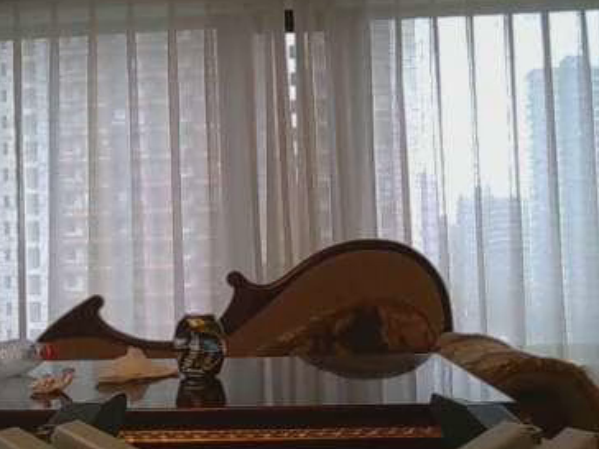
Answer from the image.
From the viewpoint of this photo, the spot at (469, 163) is 312.0 cm away.
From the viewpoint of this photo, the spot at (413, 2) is 318.5 cm away.
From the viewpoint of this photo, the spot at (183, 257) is 304.3 cm away.
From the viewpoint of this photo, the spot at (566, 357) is 301.5 cm away.
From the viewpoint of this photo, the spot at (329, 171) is 311.4 cm away.
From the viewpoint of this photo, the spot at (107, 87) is 309.5 cm away.
